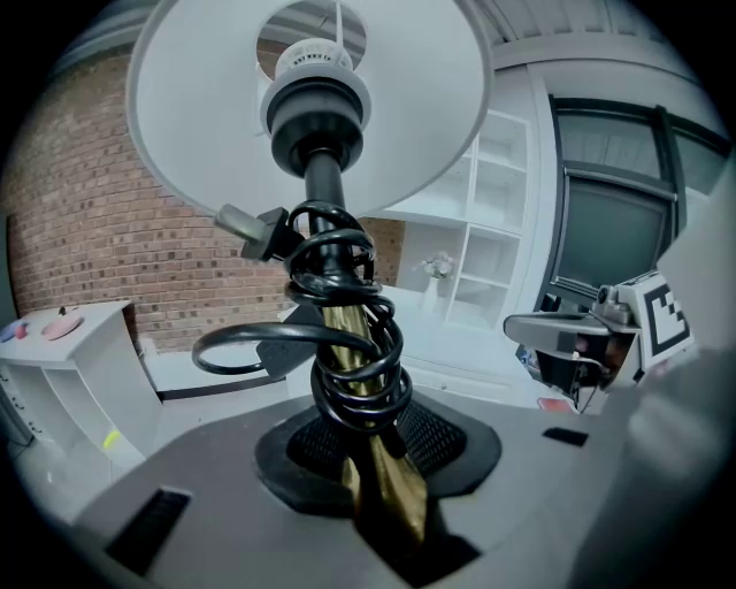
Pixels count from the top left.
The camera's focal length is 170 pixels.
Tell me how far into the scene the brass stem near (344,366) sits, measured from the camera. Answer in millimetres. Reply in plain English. As far as I can tell, the brass stem near (344,366) is 67 mm from the camera.
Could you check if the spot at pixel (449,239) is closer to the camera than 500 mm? No.
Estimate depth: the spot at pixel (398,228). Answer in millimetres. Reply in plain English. The camera is separated from the spot at pixel (398,228) by 1465 mm.
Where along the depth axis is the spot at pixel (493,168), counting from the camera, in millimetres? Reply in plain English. The distance from the camera to the spot at pixel (493,168) comes out to 628 mm.
